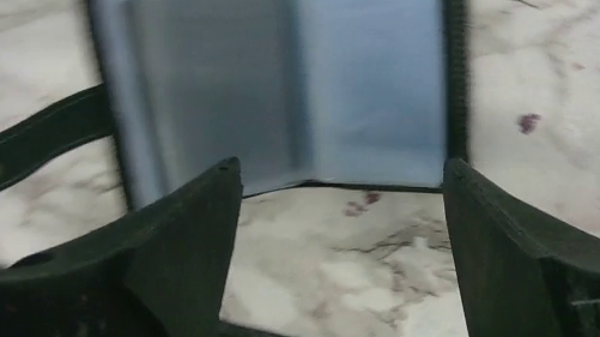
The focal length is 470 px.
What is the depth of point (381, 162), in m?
0.219
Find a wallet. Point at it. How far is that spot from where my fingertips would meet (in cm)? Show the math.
Where the fingertips would meet: at (341, 170), depth ≈ 14.9 cm
Wallet: at (314, 70), depth ≈ 21.4 cm
Ahead = object depth - fingertip depth = 21.4 - 14.9 = 6.5 cm
Right of the fingertips ≈ -1.5 cm
Down from the fingertips ≈ -3.7 cm
Distance = sqrt(ahead^2 + right^2 + down^2) = sqrt(6.5^2 + (-1.5)^2 + (-3.7)^2) = 7.6 cm
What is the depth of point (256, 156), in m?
0.205
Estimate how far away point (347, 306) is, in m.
0.244
